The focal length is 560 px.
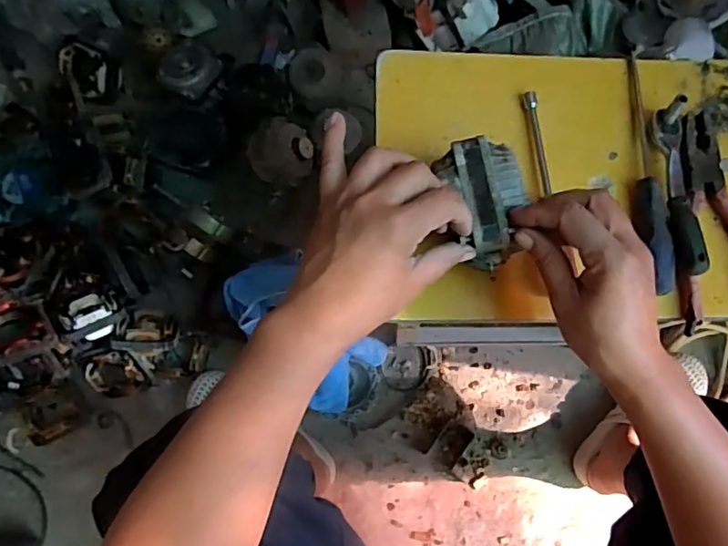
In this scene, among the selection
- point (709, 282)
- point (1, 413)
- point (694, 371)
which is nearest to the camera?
point (709, 282)

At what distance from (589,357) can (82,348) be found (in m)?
0.745

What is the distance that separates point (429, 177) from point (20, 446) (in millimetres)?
810

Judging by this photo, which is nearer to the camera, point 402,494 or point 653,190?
point 653,190

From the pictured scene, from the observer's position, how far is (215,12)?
102.8cm

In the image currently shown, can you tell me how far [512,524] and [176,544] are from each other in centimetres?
63.8

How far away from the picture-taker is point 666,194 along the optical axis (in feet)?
1.513

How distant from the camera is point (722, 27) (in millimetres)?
1002

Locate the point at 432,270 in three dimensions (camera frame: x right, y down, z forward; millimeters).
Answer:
(48, -1, 379)

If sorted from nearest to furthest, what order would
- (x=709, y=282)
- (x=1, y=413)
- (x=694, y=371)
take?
(x=709, y=282)
(x=694, y=371)
(x=1, y=413)

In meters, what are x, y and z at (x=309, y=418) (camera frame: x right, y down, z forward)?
(-0.077, 0.222, 0.846)

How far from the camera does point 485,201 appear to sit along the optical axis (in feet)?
1.289

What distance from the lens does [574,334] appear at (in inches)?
14.17

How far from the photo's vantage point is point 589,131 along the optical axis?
0.492 metres

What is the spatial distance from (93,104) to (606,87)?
2.556ft

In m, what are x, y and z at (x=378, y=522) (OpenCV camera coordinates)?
(0.025, 0.383, 0.826)

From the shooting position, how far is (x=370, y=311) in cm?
34.9

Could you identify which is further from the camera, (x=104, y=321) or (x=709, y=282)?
(x=104, y=321)

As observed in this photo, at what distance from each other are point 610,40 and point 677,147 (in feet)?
1.747

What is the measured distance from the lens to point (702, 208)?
1.494 feet

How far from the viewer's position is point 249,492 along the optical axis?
0.340 meters

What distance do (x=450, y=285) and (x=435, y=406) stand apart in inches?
17.54
